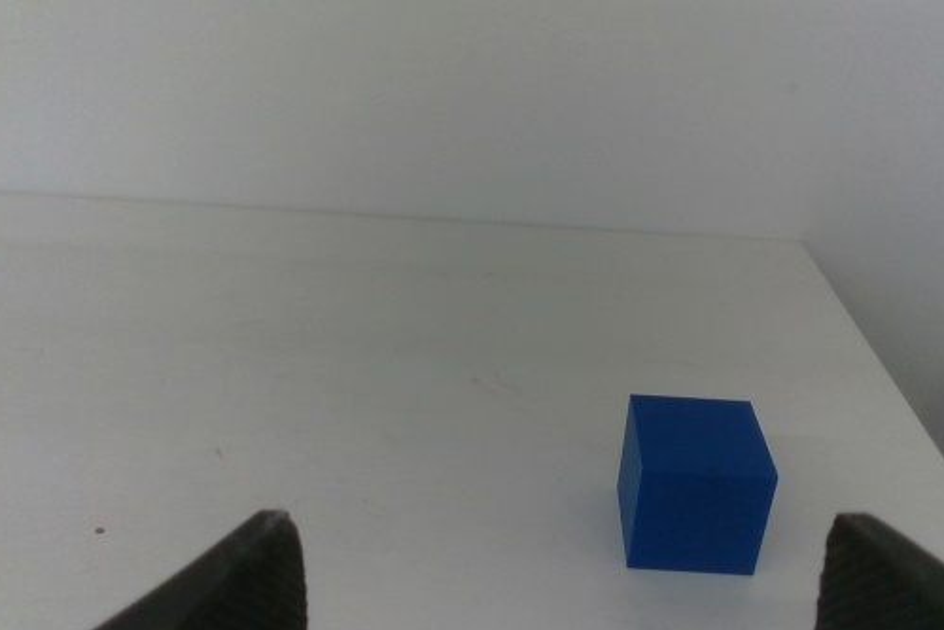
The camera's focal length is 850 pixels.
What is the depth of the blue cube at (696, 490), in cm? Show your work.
Real size ≈ 6.9 cm
Edges: (692, 570), (702, 400)
Apparent size = √((702 − 692)² + (570 − 400)²) = 170 px
Depth = focal length × real size ÷ apparent size = 850 × 6.9 ÷ 170 = 34.5 cm
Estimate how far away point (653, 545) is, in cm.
33.5
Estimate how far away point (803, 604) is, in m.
0.334
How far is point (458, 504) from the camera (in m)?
0.373
